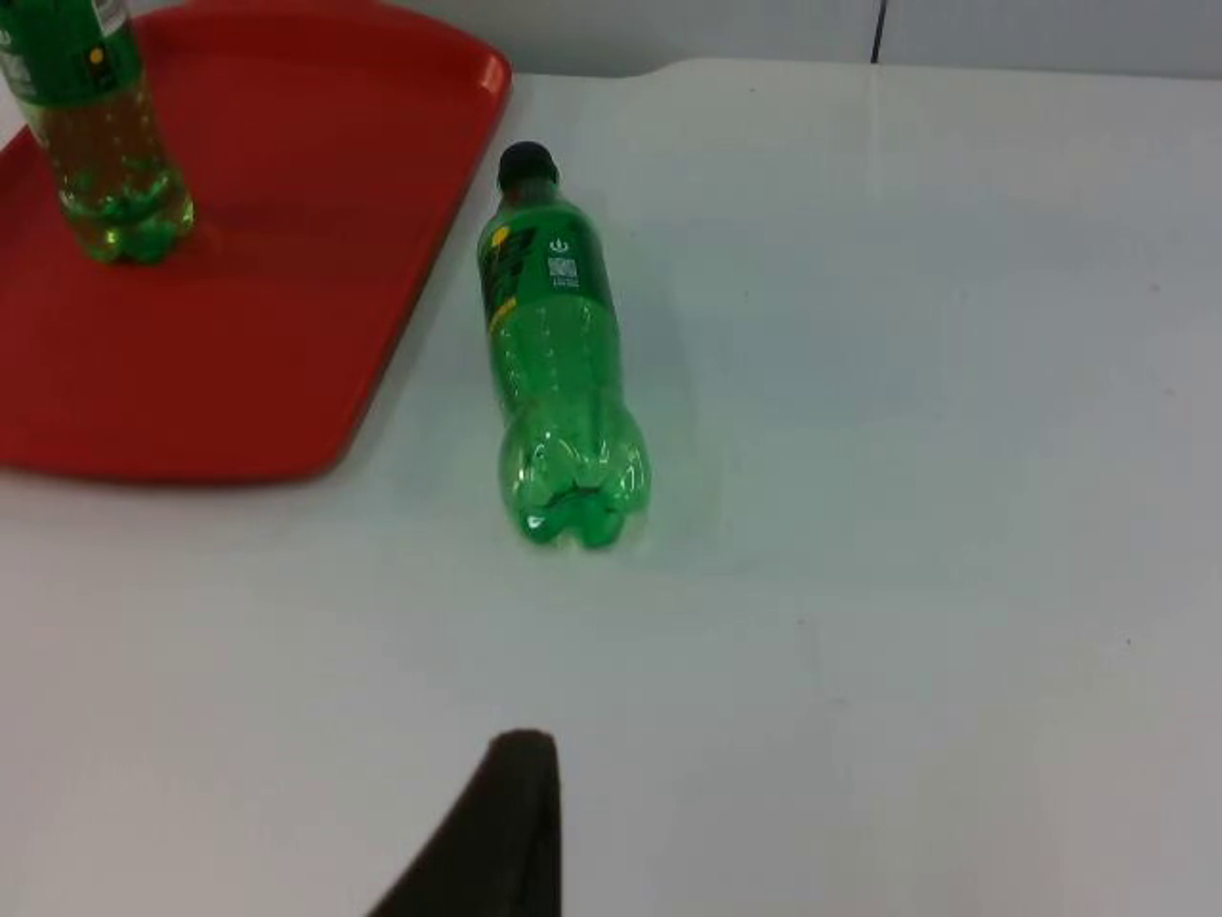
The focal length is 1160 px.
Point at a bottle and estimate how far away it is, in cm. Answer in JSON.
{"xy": [575, 463], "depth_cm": 45.8}
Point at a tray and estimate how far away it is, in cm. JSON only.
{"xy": [329, 125], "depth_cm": 68.5}
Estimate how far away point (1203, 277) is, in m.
0.594
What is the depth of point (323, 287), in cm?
59.2
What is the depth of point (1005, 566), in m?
0.479
